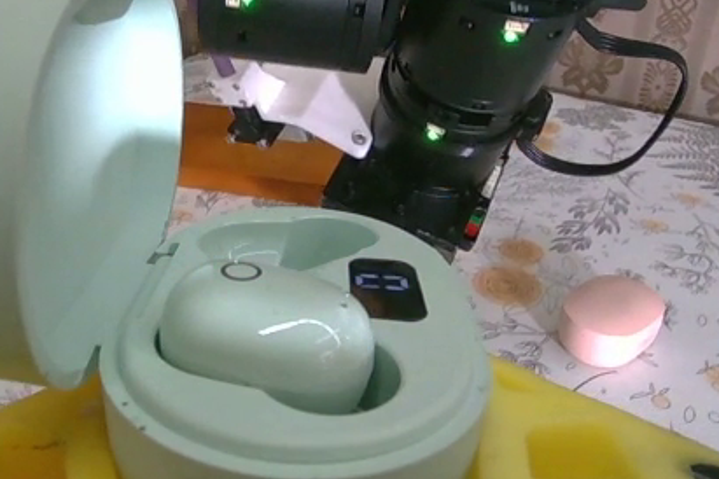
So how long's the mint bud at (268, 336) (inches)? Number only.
0.8
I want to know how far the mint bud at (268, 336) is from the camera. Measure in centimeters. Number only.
6.1
